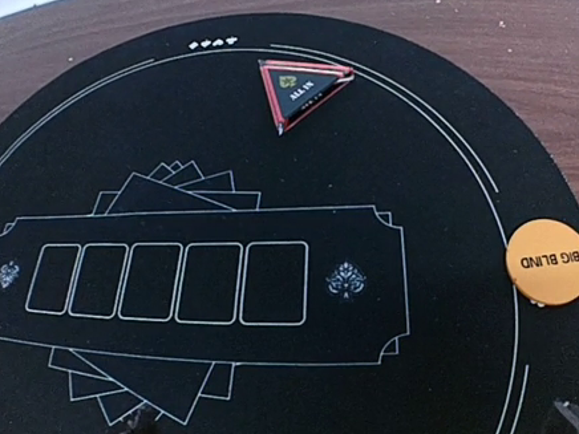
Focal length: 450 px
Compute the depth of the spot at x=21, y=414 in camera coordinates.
21.1 cm
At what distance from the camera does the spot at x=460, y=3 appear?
33.1 cm
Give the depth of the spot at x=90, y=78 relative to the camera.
35.1 cm
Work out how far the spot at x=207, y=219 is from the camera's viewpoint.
25.5 cm
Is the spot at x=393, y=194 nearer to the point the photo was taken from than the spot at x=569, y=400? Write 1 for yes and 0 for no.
0
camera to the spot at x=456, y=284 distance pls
21.1 cm
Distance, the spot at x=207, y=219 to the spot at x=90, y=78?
19.7 cm
